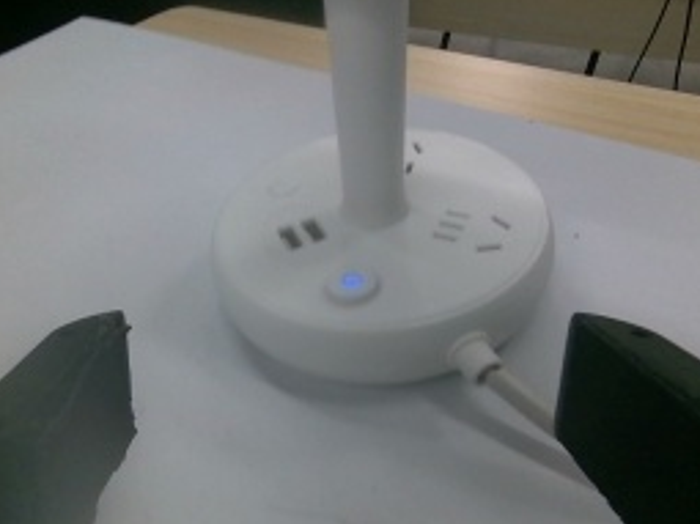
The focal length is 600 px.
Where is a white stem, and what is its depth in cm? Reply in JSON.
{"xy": [374, 130], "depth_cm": 17.6}
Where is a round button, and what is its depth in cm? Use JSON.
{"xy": [352, 286], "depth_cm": 17.8}
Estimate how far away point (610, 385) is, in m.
0.085
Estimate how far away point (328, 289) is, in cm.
17.9
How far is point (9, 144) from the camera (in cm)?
35.0
